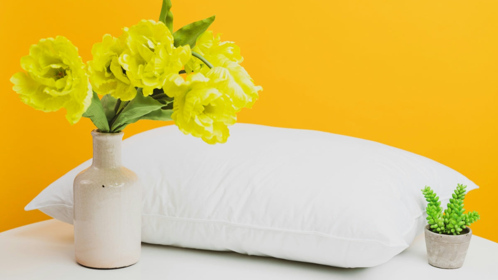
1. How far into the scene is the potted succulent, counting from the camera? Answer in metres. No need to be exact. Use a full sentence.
The potted succulent sits 1.3 meters from the camera.
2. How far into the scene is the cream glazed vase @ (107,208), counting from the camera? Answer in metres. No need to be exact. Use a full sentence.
Relative to the camera, the cream glazed vase @ (107,208) sits at a depth of 1.2 meters.
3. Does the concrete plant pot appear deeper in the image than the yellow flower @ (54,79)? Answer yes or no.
Yes
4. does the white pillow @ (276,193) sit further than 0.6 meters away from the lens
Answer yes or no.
Yes
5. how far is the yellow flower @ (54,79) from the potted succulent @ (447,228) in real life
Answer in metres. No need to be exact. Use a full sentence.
The distance separating the potted succulent @ (447,228) and the yellow flower @ (54,79) is roughly 0.6 meters.
